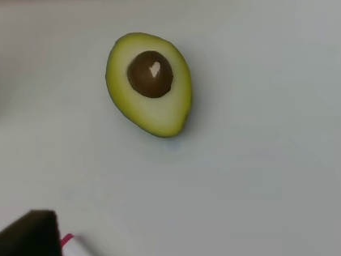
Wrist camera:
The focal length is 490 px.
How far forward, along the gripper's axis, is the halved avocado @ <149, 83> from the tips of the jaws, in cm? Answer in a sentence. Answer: Looking down the gripper's axis, the fingertips are behind the halved avocado @ <149, 83> by 25.3 centimetres.
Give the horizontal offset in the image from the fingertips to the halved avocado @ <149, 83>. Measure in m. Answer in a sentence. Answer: The lateral shift required before the jaws line up with the halved avocado @ <149, 83> is 0.064 metres left.
